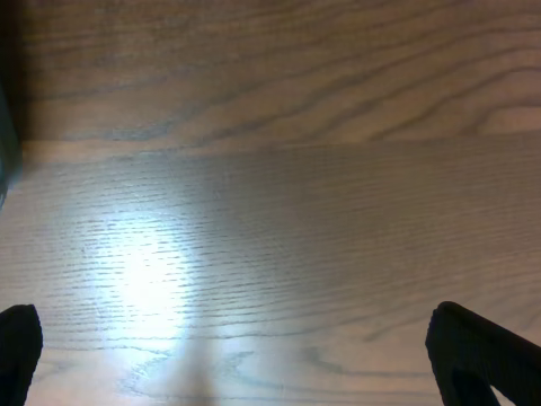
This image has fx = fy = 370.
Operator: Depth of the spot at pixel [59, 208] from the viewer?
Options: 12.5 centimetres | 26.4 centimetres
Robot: 26.4 centimetres
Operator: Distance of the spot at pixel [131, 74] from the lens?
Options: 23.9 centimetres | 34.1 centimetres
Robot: 23.9 centimetres
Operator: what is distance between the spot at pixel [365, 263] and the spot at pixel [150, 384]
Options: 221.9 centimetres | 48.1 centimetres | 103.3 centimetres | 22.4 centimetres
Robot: 22.4 centimetres
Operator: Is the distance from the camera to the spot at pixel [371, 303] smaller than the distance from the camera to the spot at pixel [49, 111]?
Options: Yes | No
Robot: No
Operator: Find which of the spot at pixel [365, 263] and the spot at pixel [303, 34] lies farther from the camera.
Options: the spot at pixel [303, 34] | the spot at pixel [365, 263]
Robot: the spot at pixel [365, 263]
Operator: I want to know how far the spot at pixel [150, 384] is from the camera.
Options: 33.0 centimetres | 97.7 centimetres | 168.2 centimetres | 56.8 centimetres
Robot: 33.0 centimetres
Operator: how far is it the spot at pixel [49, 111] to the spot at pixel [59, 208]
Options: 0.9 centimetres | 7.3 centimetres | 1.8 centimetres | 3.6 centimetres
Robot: 7.3 centimetres
